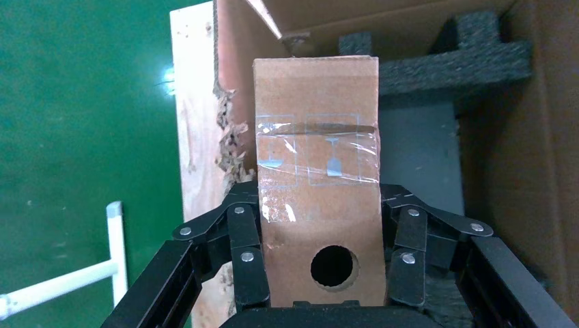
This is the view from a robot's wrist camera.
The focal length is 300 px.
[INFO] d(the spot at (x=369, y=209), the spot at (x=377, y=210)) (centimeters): 0.3
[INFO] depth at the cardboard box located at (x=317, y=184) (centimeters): 12.5
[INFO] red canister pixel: not visible
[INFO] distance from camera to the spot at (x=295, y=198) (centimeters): 12.5
